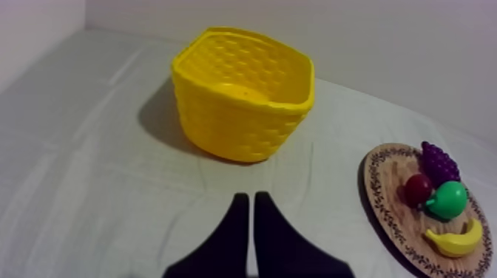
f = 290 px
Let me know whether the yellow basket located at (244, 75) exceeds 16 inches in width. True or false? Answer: False.
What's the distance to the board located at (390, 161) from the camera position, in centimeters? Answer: Approximately 49.5 centimeters.
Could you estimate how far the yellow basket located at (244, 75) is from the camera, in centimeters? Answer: Approximately 54.6 centimeters.
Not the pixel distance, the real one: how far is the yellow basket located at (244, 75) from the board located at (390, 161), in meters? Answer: Approximately 0.328 meters.
